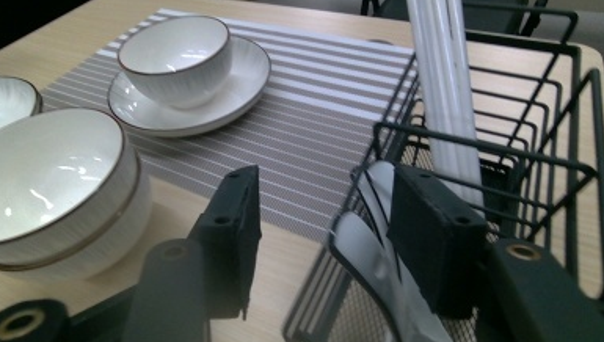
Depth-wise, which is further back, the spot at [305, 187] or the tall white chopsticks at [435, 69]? Looks like the spot at [305, 187].
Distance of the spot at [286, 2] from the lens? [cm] It's about 207.6 cm away.
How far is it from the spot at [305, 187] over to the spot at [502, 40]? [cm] ~18.0 cm
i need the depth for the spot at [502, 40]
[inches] Estimated at 8.0 in.
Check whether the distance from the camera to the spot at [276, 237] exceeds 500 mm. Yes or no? No.
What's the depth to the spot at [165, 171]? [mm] Looks like 327 mm.
